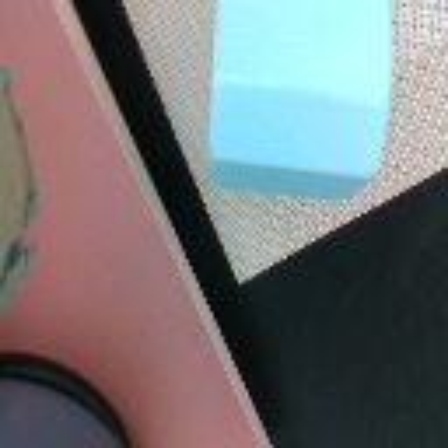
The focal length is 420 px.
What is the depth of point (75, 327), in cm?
17.8
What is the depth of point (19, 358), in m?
0.179
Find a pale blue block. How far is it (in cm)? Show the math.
Location: (299, 96)
Edges: (215, 92), (390, 101)
Apparent size = sqrt((390 - 215)^2 + (101 - 92)^2) = 175 px
Actual size ≈ 4.5 cm
Distance = focal length * actual size / apparent size = 420 * 4.5 / 175 = 10.8 cm
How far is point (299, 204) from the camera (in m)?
0.194
